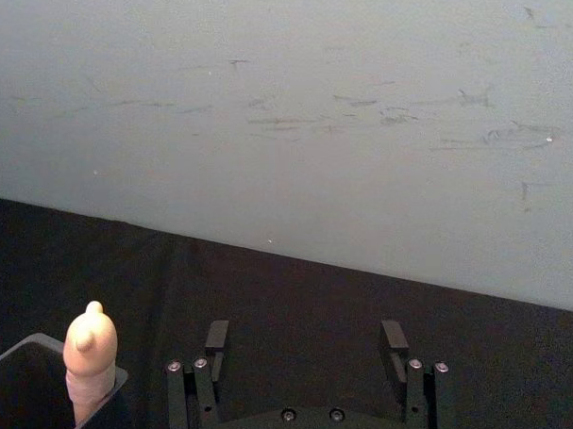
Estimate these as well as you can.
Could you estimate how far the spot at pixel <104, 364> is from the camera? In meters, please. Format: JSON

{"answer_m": 0.128}

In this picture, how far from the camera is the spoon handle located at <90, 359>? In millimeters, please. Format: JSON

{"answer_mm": 123}

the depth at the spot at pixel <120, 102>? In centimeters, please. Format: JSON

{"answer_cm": 46.3}

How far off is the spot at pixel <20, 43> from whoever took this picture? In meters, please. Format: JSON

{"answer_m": 0.494}

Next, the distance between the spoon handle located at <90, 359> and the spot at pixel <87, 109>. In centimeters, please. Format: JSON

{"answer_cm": 46.3}

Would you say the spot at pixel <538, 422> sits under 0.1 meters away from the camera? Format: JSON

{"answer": false}

